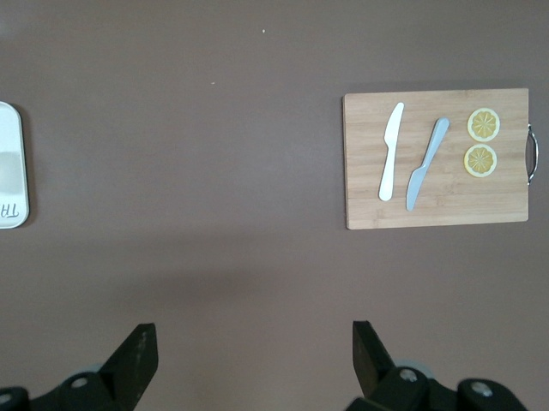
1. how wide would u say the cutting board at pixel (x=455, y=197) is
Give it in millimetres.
about 321 millimetres
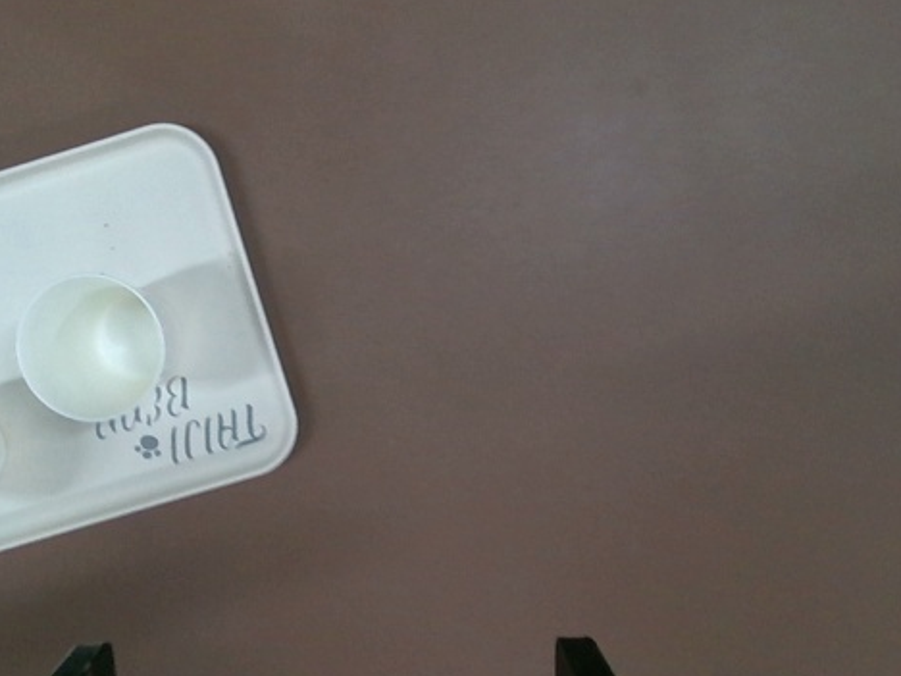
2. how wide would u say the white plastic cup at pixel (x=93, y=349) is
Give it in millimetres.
about 81 millimetres
